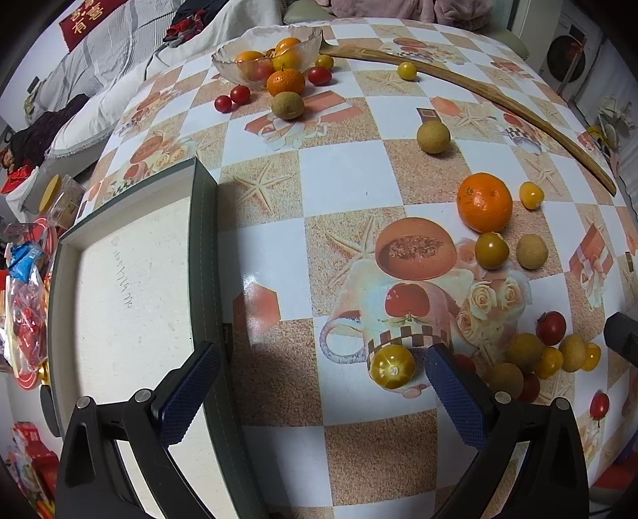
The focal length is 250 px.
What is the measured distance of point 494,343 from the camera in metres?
0.12

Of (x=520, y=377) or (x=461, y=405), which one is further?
(x=520, y=377)

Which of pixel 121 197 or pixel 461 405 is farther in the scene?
pixel 121 197

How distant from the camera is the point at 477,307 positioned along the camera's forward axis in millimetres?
128

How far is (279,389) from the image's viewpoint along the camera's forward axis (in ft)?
0.42

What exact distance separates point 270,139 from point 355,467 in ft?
0.80

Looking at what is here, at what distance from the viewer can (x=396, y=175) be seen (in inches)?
6.23

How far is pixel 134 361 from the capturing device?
13.5cm

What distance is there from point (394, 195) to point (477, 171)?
7.9 centimetres

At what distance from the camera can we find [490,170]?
0.502 feet

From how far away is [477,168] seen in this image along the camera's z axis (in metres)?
0.15

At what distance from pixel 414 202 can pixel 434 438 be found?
149mm

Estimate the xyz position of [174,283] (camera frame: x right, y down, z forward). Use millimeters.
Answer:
(-102, 8, 149)

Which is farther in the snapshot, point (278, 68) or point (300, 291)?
point (278, 68)

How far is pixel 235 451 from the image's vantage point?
10.2 cm

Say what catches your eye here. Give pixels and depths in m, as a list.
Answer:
- yellow tomato (392,367): 0.109 m
- tabletop (351,175): 0.162 m

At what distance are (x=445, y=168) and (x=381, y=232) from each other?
0.08m

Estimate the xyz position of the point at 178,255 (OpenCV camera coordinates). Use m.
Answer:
(-0.103, -0.013, 0.156)
